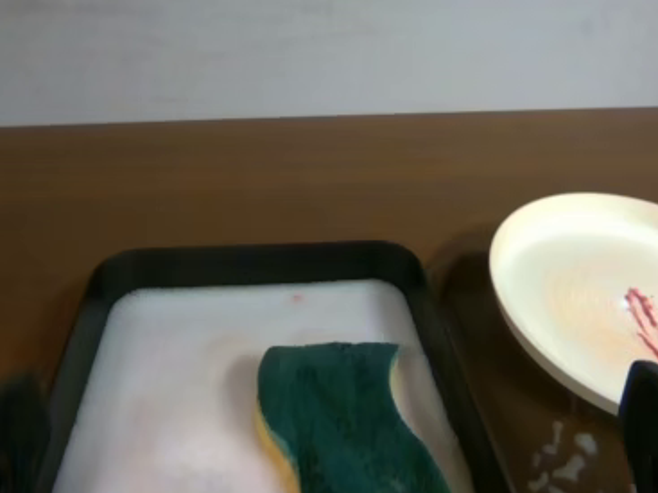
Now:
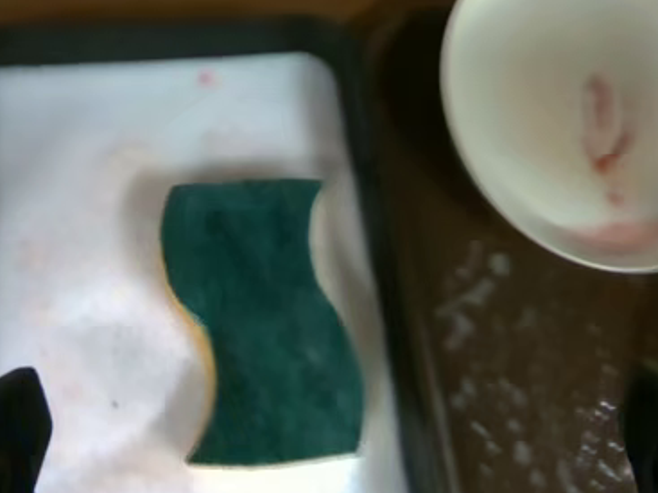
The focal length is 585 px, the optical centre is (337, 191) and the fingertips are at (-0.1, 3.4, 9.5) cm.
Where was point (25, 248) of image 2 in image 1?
[139, 405]
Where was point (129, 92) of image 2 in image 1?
[237, 306]
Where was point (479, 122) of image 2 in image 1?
[535, 321]
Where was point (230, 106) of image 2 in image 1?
[317, 315]
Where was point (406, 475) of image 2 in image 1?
out of view
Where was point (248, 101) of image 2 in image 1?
[331, 312]
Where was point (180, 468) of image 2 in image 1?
out of view
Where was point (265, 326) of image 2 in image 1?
[351, 452]
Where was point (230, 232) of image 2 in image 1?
[318, 381]
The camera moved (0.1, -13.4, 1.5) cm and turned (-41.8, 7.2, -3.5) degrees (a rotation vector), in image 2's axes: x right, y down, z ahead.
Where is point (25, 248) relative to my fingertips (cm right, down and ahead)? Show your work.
Match in image 1: (139, 405)
Lens distortion: small
Without the rotation = (139, 405) rotated by (41.8, -7.2, 3.5) degrees = (46, -59)
Parallax in y = -59 − 248 = -307 px
Pixels from centre = -59 − 191 = -250 px
Depth = (focal length × move down − pixels from centre × move ahead) / parallax = (585 × (-13.4) − (-250) × 1.5) / (-307) = (-7839 − (-375)) / (-307) = -7464 / (-307) = 24.3 cm
Right of the camera = (x − centre x) × depth / focal length = (25 − 337) × 24.3 / 585 = -13.0 cm
Down from the camera = (y − centre y) × depth / focal length = (248 − 191) × 24.3 / 585 = 2.4 cm
Offset = (right, down, depth) − fingertips = (-13.0, 2.4, 24.3) − (-0.1, 3.4, 9.5) = (-12.9, -1.0, 14.8) cm
Between the fingers? no
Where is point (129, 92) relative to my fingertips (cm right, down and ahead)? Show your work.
Match in image 1: (237, 306)
Lens distortion: small
Without the rotation = (237, 306) rotated by (41.8, -7.2, 3.5) degrees = (142, -172)
Parallax in y = -172 − 92 = -264 px
Pixels from centre = -172 − 191 = -363 px
Depth = (focal length × move down − pixels from centre × move ahead) / parallax = (585 × (-13.4) − (-363) × 1.5) / (-264) = (-7839 − (-544.5)) / (-264) = -7294.5 / (-264) = 27.6 cm
Right of the camera = (x − centre x) × depth / focal length = (129 − 337) × 27.6 / 585 = -9.8 cm
Down from the camera = (y − centre y) × depth / focal length = (92 − 191) × 27.6 / 585 = -4.7 cm
Offset = (right, down, depth) − fingertips = (-9.8, -4.7, 27.6) − (-0.1, 3.4, 9.5) = (-9.7, -8.1, 18.1) cm
Between the fingers? no
